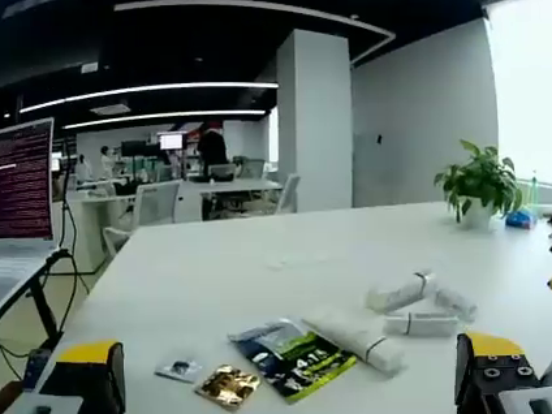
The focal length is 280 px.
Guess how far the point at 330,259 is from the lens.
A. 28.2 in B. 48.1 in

A. 28.2 in

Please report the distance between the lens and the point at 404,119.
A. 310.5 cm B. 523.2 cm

A. 310.5 cm

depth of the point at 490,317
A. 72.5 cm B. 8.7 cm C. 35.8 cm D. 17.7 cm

C. 35.8 cm

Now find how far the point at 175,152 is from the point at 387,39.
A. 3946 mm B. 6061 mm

A. 3946 mm

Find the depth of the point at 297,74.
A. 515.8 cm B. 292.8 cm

B. 292.8 cm

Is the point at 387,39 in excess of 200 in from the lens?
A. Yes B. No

B. No

